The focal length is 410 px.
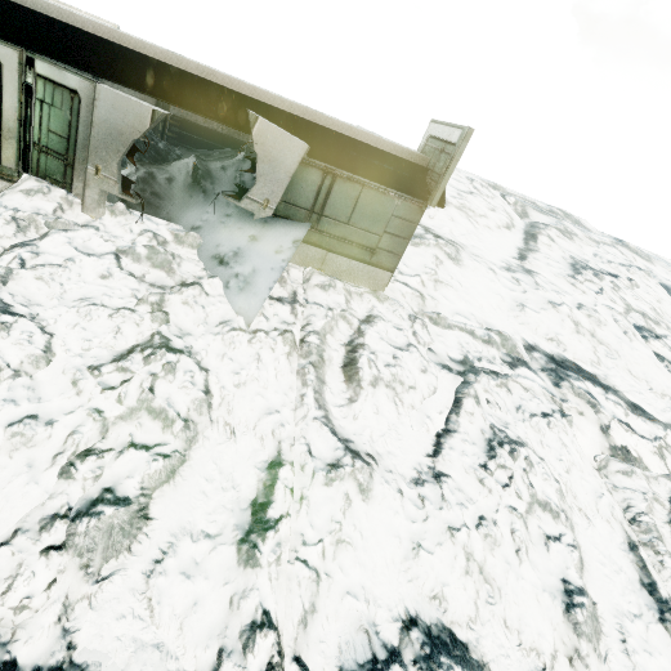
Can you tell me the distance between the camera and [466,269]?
14058 millimetres

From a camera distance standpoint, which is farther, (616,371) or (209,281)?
(616,371)

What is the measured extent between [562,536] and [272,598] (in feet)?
16.4

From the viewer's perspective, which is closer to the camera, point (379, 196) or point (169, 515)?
point (169, 515)

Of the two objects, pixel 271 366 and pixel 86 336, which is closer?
pixel 86 336

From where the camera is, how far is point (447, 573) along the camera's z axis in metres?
5.87

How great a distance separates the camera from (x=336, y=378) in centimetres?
788

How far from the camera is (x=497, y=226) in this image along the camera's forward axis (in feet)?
64.3

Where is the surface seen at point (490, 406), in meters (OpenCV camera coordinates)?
(3.19, 1.44, 8.94)

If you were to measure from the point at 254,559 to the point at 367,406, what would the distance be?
11.0ft

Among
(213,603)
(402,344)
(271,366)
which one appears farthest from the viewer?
(402,344)

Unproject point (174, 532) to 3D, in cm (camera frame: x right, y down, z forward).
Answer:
(-190, 230, 486)

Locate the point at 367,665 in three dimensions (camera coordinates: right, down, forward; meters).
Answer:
(0.33, 3.58, 4.75)

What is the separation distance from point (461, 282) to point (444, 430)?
650cm

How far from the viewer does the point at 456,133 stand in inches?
367

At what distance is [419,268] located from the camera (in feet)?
41.3

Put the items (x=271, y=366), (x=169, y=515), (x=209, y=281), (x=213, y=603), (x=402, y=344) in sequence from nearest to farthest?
1. (x=213, y=603)
2. (x=169, y=515)
3. (x=271, y=366)
4. (x=209, y=281)
5. (x=402, y=344)

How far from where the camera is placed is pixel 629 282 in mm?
20337

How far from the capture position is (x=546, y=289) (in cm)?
1540

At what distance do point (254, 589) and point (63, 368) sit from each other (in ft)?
12.6

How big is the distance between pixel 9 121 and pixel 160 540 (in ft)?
29.8

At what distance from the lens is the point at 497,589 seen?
6.06 metres

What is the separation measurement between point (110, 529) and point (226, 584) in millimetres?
1406
